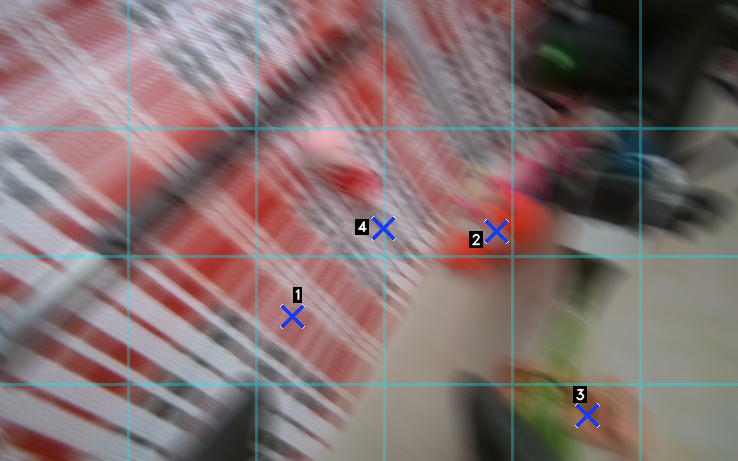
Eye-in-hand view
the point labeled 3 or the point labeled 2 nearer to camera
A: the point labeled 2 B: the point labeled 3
B
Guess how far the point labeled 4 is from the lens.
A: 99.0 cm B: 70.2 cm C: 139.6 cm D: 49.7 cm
B
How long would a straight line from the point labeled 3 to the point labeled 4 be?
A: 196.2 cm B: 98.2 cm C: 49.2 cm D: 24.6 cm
C
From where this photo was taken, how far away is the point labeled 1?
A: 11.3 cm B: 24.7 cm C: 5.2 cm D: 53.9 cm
D
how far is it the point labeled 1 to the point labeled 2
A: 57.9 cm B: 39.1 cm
B
